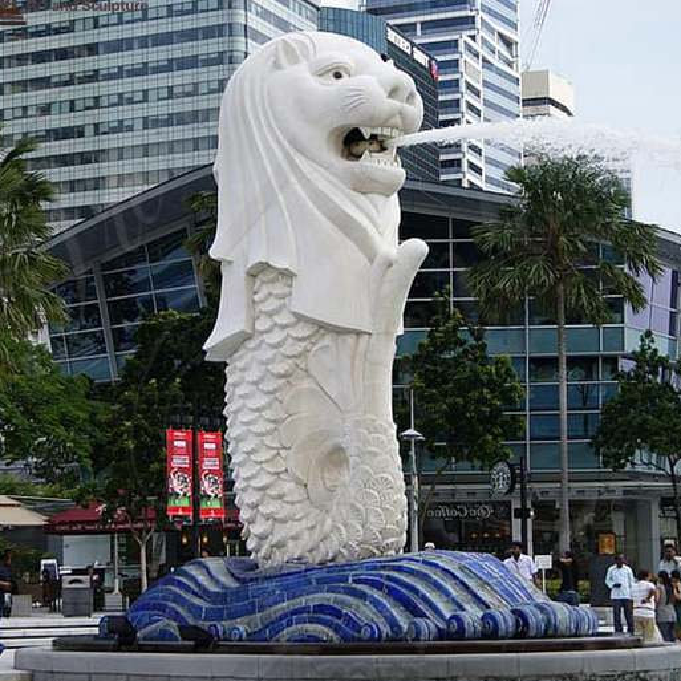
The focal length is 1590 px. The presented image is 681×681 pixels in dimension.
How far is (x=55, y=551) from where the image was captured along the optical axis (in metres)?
60.3

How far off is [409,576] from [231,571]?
2.52 meters

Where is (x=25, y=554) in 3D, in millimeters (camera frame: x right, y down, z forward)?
(-9776, 6641, 49499)

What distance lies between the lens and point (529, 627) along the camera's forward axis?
14.1 meters

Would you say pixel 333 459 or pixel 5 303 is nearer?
pixel 333 459

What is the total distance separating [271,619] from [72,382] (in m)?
24.1

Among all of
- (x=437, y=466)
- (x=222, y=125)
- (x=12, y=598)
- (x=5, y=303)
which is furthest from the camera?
(x=437, y=466)

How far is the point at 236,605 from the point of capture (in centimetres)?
1510

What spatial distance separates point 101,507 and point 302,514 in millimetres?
27563

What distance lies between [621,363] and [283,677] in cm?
3992

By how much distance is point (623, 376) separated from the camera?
152ft

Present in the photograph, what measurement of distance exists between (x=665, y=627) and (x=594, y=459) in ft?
94.9

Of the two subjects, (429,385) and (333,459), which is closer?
(333,459)

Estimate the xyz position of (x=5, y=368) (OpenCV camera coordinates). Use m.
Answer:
(-5.82, 0.49, 27.75)

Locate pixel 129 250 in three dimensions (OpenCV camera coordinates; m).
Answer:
(-7.24, -3.10, 54.77)

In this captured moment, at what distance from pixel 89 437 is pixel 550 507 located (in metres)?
21.0

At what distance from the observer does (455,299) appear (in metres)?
51.9

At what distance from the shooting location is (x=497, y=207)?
50.1 meters

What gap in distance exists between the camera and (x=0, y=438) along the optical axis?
36534mm

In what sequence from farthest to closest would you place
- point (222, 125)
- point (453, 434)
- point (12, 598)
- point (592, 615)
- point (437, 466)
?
1. point (437, 466)
2. point (453, 434)
3. point (12, 598)
4. point (222, 125)
5. point (592, 615)

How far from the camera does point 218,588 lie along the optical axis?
15700mm

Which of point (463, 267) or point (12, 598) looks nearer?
point (12, 598)

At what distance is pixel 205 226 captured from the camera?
43918mm
